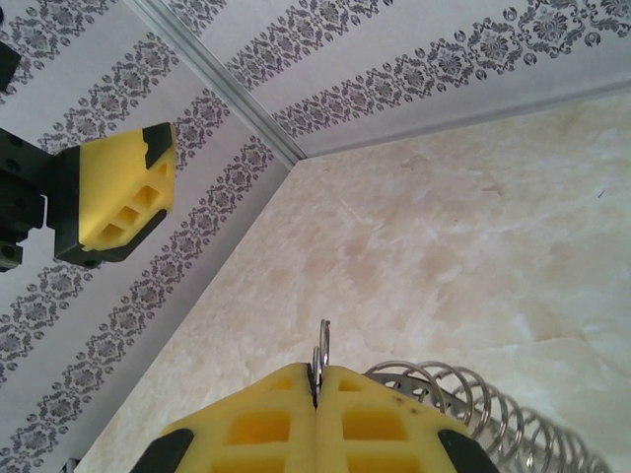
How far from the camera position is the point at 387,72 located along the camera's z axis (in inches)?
21.84

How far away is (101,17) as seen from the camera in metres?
0.675

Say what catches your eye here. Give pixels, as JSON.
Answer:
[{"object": "silver wire coil", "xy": [463, 406]}]

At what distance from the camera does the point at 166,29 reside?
0.721 metres

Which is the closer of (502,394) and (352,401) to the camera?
(352,401)

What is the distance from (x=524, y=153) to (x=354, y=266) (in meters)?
0.223

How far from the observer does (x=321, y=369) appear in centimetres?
8.7

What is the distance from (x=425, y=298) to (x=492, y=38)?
30.2 cm

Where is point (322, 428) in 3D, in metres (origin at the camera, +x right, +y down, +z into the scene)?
(0.001, 0.031, 0.065)

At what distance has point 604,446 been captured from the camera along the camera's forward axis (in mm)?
215

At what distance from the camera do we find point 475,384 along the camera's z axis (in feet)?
0.939

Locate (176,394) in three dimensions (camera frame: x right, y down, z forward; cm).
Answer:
(-20.6, 22.9, 57.3)

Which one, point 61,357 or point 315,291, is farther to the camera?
point 61,357

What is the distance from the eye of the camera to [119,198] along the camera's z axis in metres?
0.165

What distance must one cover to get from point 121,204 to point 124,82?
0.658 meters

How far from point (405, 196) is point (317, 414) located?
1.482 ft

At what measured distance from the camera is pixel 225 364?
53.7cm
